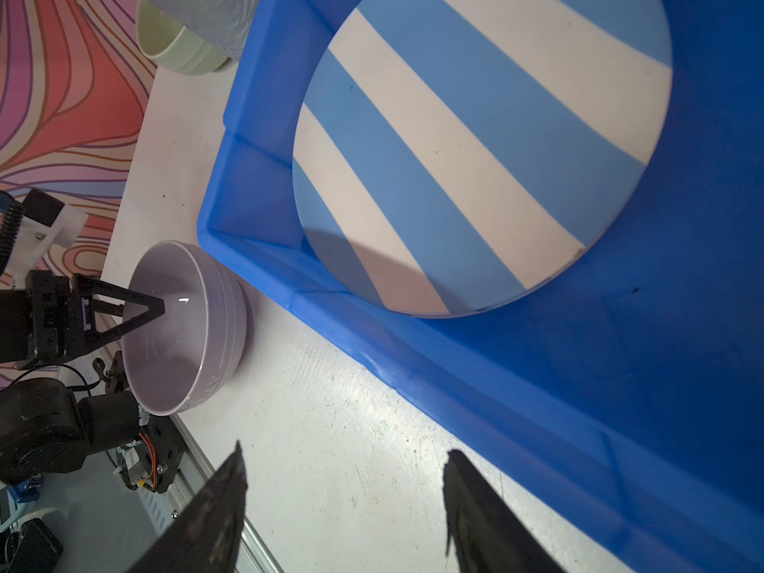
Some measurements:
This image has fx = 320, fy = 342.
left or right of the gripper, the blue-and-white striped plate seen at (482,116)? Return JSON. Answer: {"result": "right"}
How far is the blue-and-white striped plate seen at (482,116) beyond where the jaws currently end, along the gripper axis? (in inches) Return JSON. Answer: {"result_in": 5.2}
